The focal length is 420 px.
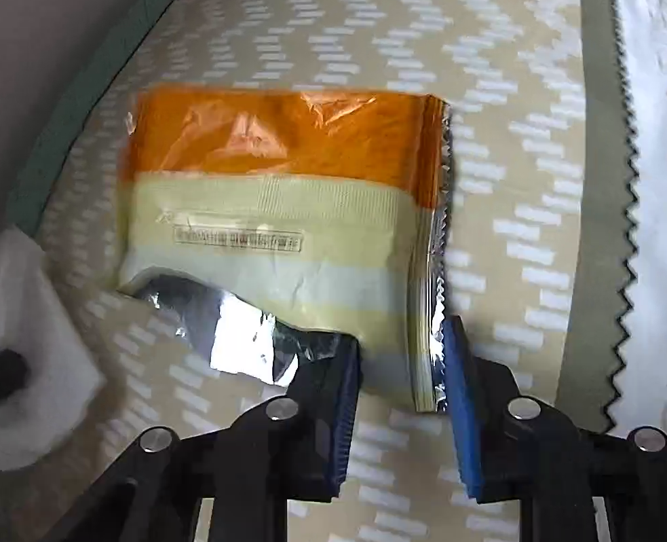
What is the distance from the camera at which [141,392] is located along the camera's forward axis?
0.527ft

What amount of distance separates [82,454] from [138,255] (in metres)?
0.106

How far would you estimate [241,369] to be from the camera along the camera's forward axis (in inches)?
5.70

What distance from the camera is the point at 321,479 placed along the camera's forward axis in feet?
0.227

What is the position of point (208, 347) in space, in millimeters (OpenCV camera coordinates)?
(-47, 29, 150)

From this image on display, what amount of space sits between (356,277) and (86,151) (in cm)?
21.0

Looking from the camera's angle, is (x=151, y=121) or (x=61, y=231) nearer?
(x=151, y=121)

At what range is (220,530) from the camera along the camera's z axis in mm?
53

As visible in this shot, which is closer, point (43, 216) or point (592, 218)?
point (592, 218)

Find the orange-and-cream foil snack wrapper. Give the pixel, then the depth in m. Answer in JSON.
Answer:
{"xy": [281, 196], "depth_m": 0.132}

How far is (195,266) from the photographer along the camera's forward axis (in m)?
0.141

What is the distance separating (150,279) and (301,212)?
70mm

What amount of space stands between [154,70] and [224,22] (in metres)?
0.054

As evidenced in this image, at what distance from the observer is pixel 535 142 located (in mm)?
142

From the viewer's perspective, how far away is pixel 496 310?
0.130 metres

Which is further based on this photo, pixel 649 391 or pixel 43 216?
pixel 43 216

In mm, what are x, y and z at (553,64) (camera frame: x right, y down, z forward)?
(96, -91, 150)

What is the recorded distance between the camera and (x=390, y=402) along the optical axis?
13.0cm
